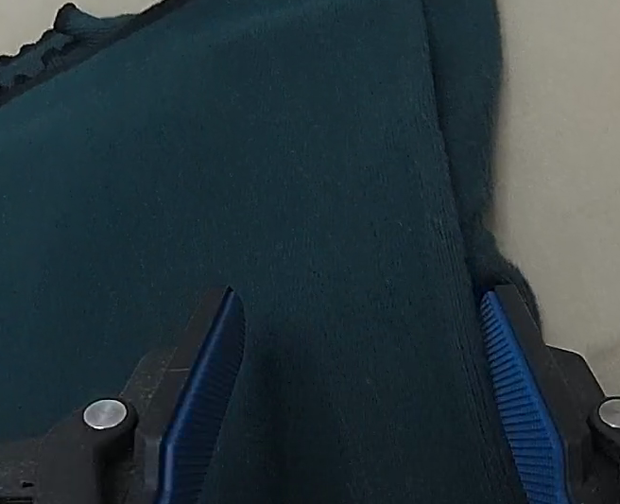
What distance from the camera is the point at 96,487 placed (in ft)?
0.239

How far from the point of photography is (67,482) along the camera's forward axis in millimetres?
72

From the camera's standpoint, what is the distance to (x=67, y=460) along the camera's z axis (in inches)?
3.05

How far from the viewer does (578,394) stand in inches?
3.53

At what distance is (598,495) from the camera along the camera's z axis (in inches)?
2.73
